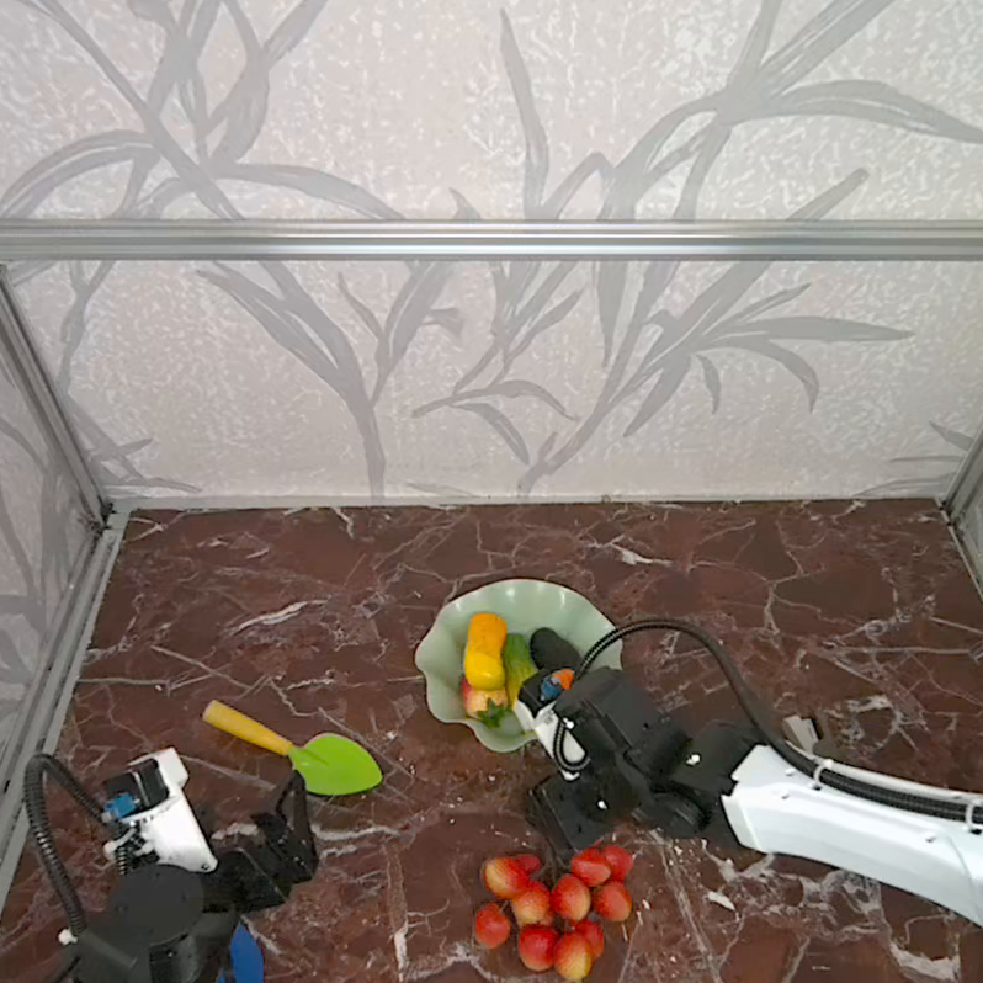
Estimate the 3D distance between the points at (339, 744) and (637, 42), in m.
0.759
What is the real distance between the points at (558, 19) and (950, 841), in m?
0.757
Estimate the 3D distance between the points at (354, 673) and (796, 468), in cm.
66.6
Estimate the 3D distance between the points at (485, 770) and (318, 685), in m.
0.224
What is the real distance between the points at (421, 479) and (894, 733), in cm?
67.3
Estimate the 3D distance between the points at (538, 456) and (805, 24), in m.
0.565
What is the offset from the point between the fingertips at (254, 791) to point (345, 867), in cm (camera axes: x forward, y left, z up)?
16.1, -5.0, -11.4
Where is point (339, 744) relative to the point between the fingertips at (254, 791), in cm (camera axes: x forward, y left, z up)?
24.5, -3.0, -0.5
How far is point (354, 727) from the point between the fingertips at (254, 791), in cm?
26.8
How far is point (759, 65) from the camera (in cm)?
85.6
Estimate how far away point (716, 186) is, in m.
0.947
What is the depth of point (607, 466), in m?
1.241
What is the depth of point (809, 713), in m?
1.020
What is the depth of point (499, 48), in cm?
84.0
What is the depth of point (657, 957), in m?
0.859
